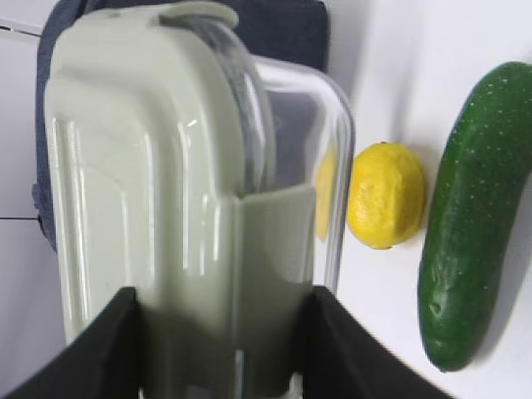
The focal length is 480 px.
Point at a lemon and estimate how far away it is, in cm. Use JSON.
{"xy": [385, 208], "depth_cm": 29.6}
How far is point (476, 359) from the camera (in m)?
0.293
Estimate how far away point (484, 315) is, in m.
0.262
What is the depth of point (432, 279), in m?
0.271
